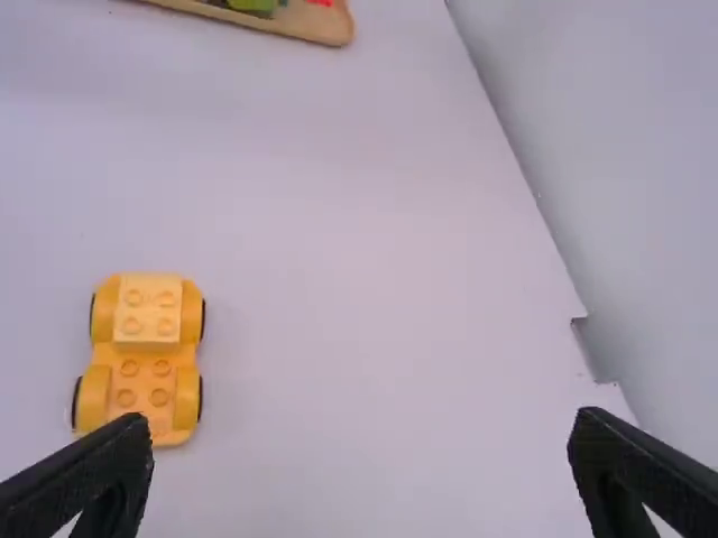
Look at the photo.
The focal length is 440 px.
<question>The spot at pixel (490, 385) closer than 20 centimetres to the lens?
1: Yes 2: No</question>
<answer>2</answer>
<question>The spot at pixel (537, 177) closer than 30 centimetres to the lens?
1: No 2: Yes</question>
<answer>1</answer>
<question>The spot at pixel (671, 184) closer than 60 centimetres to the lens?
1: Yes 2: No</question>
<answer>1</answer>
